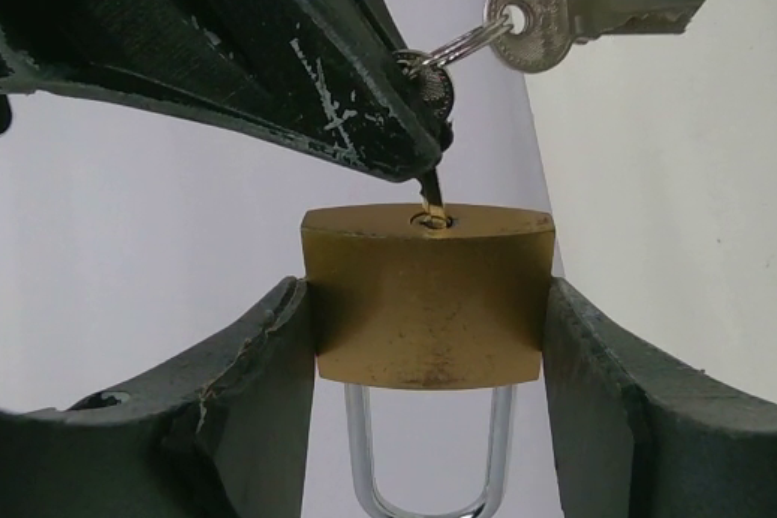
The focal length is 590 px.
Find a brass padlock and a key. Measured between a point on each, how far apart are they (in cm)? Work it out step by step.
Brass padlock: pixel (422, 307), depth ≈ 12.1 cm
Key: pixel (565, 18), depth ≈ 11.1 cm
Difference across the image ≈ 6.3 cm
Depth difference = 12.1 − 11.1 = 1.0 cm
Distance = √(difference across the image² + depth difference²) = √(6.3² + 1.0²) = 6.4 cm
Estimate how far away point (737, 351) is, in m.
0.429
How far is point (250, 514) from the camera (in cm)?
8.4
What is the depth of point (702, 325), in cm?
46.2
